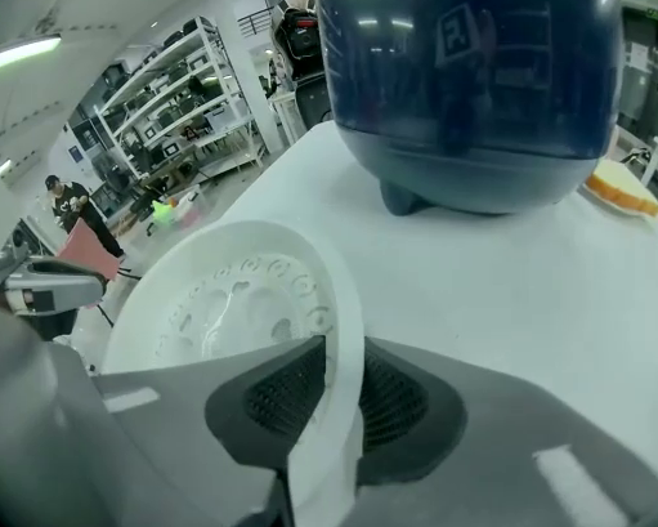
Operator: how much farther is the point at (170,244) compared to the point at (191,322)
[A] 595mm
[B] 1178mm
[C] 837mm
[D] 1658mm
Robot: [D] 1658mm
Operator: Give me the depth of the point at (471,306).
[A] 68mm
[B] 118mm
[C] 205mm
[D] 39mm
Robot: [B] 118mm
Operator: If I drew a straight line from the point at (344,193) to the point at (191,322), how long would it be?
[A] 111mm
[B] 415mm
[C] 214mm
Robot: [C] 214mm
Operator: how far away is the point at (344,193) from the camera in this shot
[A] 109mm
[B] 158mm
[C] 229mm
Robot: [C] 229mm
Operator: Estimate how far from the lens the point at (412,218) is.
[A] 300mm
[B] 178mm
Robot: [B] 178mm
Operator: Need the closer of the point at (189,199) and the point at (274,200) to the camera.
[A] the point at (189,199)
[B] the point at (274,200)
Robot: [B] the point at (274,200)
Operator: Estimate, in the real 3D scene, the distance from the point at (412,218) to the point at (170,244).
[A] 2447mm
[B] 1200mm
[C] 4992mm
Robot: [A] 2447mm
